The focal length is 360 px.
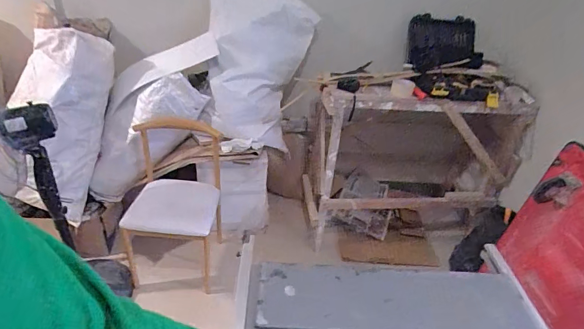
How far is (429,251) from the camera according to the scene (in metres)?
2.19

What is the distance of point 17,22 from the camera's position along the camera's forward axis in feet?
4.98

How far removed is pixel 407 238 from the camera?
7.076ft

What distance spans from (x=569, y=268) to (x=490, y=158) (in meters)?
0.66

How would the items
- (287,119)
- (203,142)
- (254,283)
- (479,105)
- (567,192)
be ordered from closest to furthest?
1. (254,283)
2. (567,192)
3. (479,105)
4. (203,142)
5. (287,119)

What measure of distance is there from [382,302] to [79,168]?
1.49 metres

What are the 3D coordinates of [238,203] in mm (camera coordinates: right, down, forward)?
(-290, 210, 1940)

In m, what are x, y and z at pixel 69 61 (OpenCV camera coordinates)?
(-0.895, -0.413, 1.445)

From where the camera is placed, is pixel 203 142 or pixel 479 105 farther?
pixel 203 142

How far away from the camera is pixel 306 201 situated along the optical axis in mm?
2183

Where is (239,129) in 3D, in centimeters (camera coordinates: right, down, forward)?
(-26.0, -17.5, 179.0)

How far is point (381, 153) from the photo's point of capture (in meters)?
2.20

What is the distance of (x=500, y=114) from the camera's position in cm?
164.0

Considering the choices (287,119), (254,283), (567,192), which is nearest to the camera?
(254,283)

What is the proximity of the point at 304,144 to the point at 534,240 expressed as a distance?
118.0 centimetres

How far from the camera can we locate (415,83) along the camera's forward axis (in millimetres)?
1573

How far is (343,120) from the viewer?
1622mm

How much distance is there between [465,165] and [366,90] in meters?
1.04

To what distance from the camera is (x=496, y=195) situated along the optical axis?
1888 millimetres

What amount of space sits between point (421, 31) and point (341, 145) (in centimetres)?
75.0

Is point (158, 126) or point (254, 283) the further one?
point (158, 126)

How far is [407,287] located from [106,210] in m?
1.55

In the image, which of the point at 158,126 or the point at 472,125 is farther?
the point at 472,125
